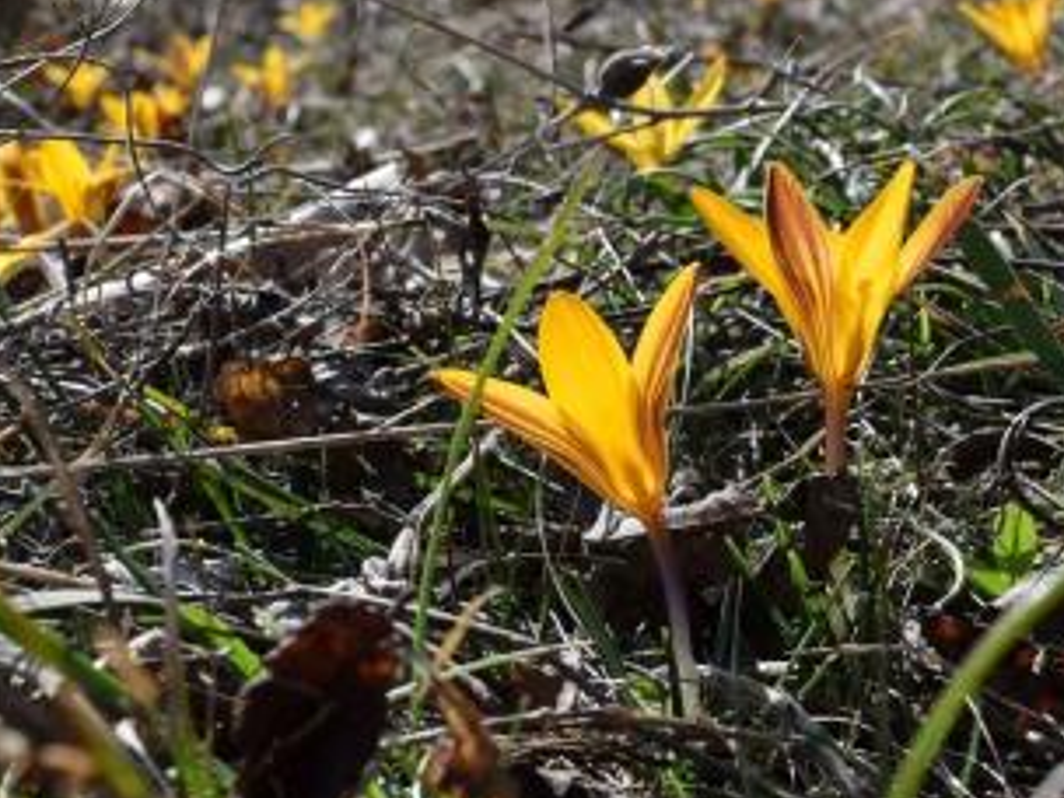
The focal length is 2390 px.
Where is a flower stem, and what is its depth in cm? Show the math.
Pixel: (677, 628)
Opposite edges: (663, 526), (691, 715)
Span in pixels = √((691 − 663)² + (715 − 526)²) = 191 px
Real span ≈ 2.6 cm
Distance from the camera = focal length × real span ÷ span in pixels = 2390 × 2.6 ÷ 191 = 32.5 cm
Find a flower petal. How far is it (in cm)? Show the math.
Pixel: (596, 397)
Opposite edges: (554, 295), (645, 512)
Span in pixels = √((645 − 554)² + (512 − 295)²) = 235 px
Real span ≈ 3.1 cm
Distance from the camera = focal length × real span ÷ span in pixels = 2390 × 3.1 ÷ 235 = 31.5 cm
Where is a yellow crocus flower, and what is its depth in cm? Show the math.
Pixel: (834, 274)
Opposite edges: (827, 470), (904, 162)
Span in pixels = √((904 − 827)² + (470 − 162)²) = 317 px
Real span ≈ 4.3 cm
Distance from the camera = focal length × real span ÷ span in pixels = 2390 × 4.3 ÷ 317 = 32.4 cm
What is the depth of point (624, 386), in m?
0.316
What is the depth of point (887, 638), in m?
0.352
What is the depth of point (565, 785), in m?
0.324
